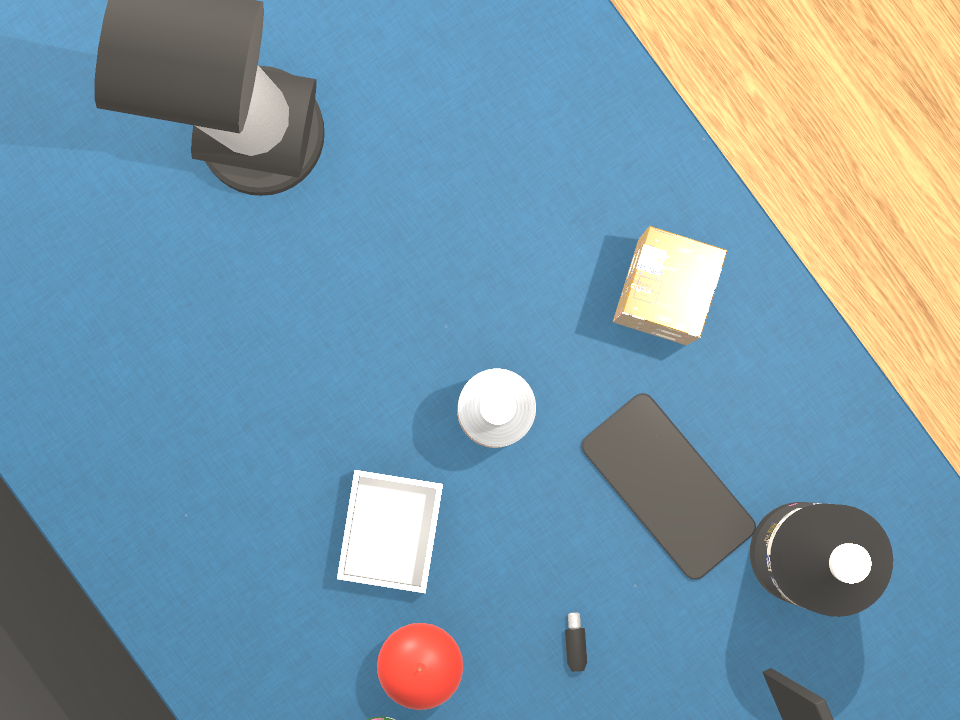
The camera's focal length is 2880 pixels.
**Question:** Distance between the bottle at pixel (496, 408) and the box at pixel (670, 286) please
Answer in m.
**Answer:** 0.17m

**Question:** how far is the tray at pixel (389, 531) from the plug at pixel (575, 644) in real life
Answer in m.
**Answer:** 0.19m

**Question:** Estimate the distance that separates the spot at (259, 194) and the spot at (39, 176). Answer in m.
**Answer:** 0.19m

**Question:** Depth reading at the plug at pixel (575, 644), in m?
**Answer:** 2.46m

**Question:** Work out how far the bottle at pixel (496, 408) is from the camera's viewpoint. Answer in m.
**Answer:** 2.35m

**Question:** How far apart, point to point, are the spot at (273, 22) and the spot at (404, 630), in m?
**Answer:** 0.54m

